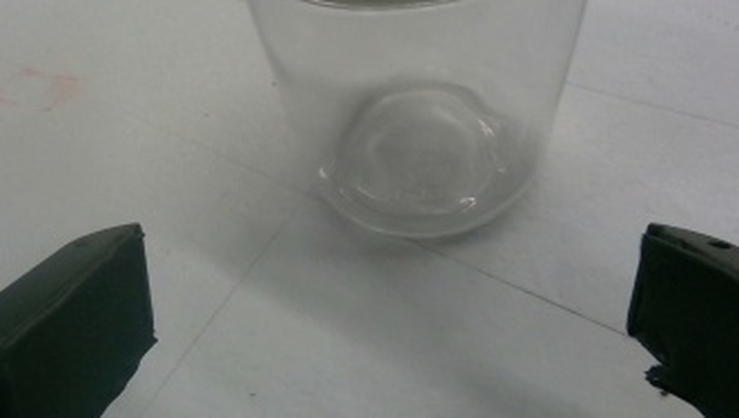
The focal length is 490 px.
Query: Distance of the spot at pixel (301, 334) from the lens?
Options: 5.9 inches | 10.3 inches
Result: 5.9 inches
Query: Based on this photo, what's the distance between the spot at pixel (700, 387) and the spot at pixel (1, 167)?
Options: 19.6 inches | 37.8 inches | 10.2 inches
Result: 10.2 inches
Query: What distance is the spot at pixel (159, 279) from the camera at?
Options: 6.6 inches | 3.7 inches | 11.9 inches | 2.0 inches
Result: 6.6 inches
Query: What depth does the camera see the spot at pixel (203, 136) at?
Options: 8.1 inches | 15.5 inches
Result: 8.1 inches
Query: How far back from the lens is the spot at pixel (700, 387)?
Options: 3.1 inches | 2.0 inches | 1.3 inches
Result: 3.1 inches
